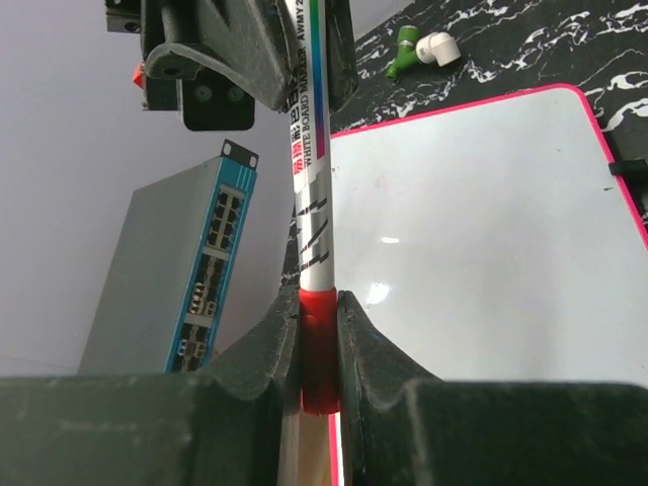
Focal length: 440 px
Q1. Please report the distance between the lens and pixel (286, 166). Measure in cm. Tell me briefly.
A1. In this image, the depth of pixel (286, 166) is roughly 93.1 cm.

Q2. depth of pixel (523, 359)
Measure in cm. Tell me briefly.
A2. In camera coordinates, pixel (523, 359) has a depth of 36.3 cm.

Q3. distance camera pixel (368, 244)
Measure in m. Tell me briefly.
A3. The range from the camera to pixel (368, 244) is 0.452 m.

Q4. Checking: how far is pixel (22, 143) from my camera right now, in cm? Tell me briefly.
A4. The depth of pixel (22, 143) is 63.3 cm.

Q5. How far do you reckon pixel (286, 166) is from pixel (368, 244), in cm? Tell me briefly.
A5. The straight-line distance between pixel (286, 166) and pixel (368, 244) is 52.1 cm.

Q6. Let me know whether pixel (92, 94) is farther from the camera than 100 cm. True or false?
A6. False

